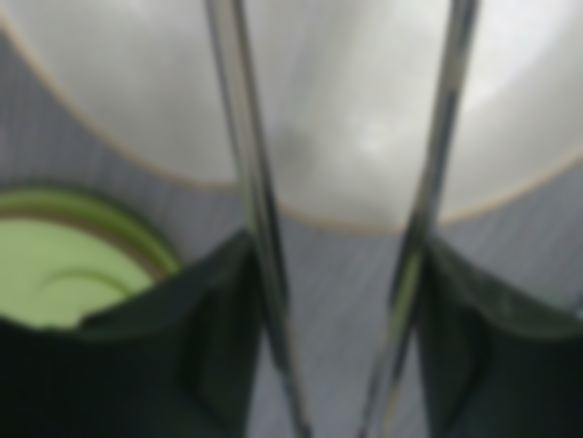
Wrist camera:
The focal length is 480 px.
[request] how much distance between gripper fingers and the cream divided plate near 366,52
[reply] 5.6 cm.
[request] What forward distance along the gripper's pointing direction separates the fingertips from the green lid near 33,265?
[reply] 2.2 cm.
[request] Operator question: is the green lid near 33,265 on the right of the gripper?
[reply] No.
